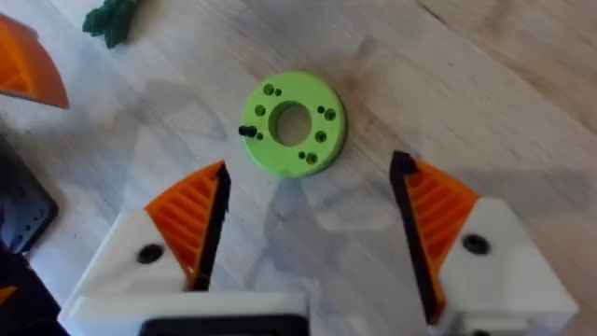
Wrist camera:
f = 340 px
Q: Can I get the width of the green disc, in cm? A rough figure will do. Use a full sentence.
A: Width-wise, the green disc comes in at 9 centimeters.
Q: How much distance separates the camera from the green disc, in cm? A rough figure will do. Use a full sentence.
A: In camera coordinates, the green disc has a depth of 30 centimeters.
